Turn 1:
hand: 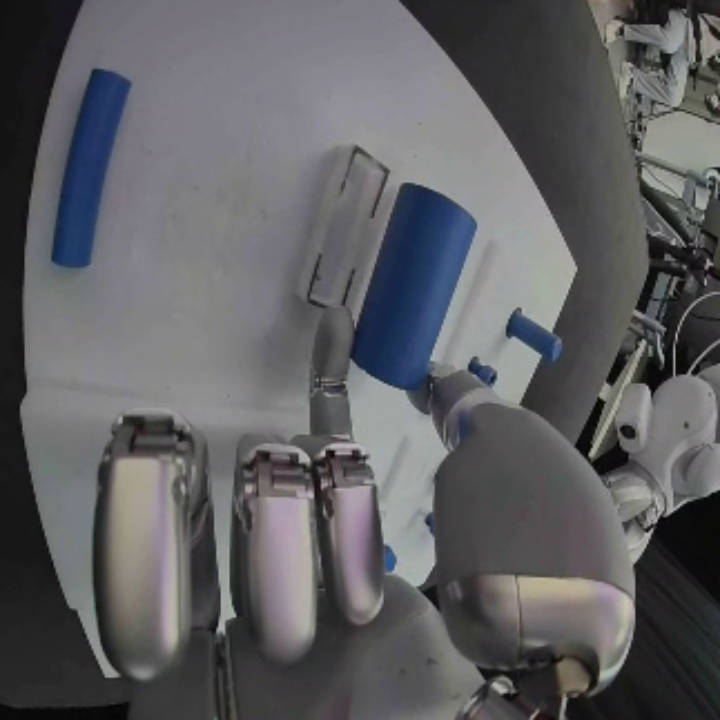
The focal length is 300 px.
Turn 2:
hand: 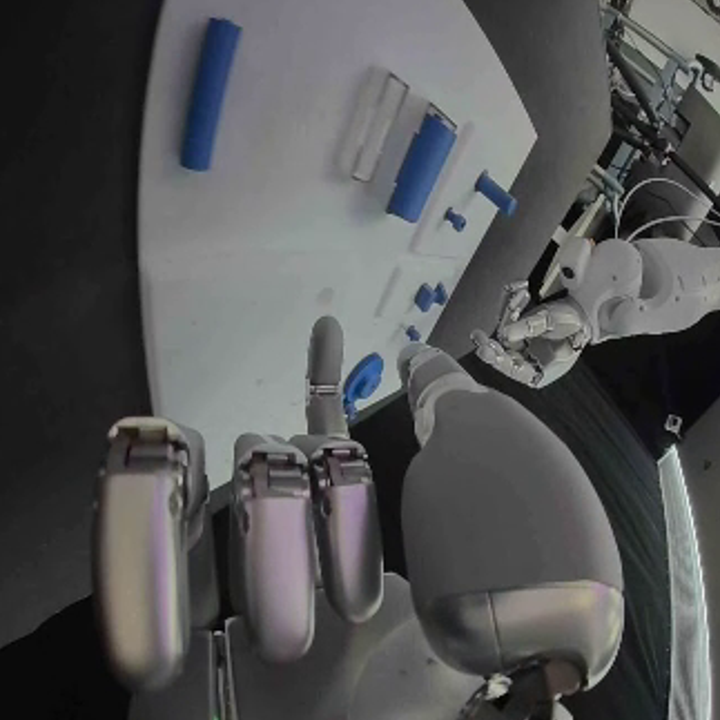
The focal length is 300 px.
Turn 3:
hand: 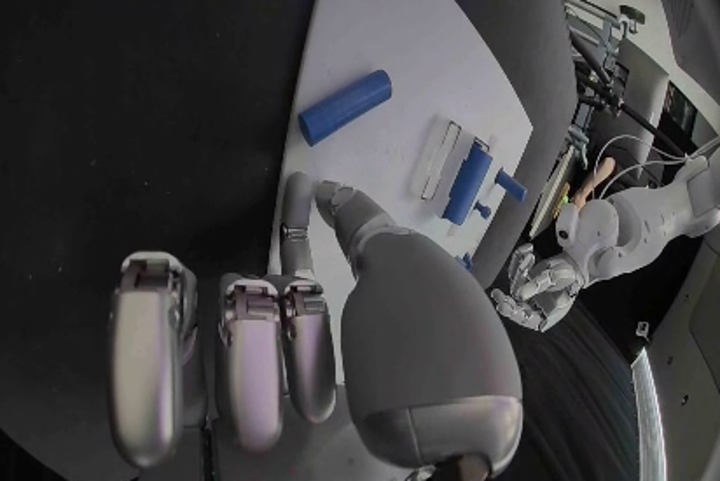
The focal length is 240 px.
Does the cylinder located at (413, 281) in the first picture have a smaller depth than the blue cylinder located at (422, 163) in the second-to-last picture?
yes
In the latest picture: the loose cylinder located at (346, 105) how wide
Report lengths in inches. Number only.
0.6
